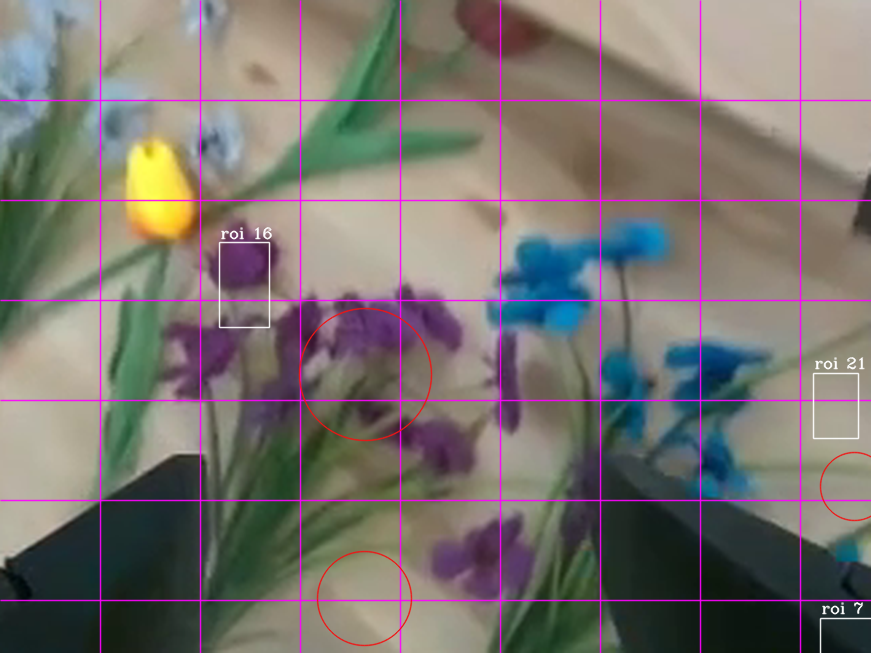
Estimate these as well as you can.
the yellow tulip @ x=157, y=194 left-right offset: Left: 0.095m
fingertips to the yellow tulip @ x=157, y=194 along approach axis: 0.311m
